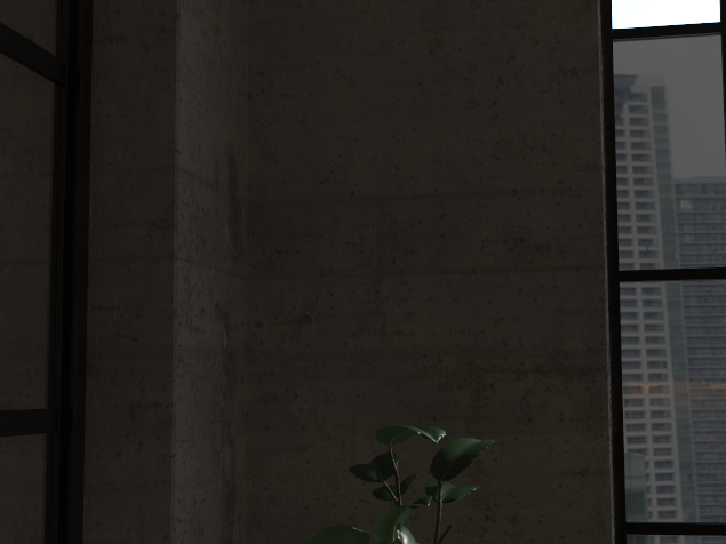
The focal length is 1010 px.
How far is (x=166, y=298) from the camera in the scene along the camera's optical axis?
2.24m

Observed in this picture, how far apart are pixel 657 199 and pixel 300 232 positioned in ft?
3.01

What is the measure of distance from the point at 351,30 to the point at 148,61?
602 millimetres

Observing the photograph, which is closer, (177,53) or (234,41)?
(177,53)

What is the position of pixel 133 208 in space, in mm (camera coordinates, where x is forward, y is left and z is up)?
(2284, 506, 140)

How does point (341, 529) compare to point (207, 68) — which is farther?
point (207, 68)

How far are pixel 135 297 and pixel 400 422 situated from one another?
727 mm

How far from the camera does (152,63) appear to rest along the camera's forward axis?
2312 mm

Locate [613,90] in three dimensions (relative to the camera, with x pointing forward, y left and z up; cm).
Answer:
(255, -64, 46)

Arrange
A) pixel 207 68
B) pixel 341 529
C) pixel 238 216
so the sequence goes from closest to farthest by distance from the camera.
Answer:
pixel 341 529, pixel 207 68, pixel 238 216

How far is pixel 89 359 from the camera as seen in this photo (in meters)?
2.27

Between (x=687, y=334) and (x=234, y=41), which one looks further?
(x=234, y=41)

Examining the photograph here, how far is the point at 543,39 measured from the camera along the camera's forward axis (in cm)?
256

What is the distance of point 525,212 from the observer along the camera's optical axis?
8.27 ft

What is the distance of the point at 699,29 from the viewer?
254 centimetres

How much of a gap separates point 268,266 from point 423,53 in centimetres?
68

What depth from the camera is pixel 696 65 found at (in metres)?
2.54

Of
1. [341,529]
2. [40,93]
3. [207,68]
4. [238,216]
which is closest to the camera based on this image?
[341,529]

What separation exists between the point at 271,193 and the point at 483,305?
631 mm

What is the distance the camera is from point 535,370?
8.11ft

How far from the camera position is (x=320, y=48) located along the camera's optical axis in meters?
2.69

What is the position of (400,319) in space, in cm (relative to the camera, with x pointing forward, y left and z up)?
(256, -10, -12)

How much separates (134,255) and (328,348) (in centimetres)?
58
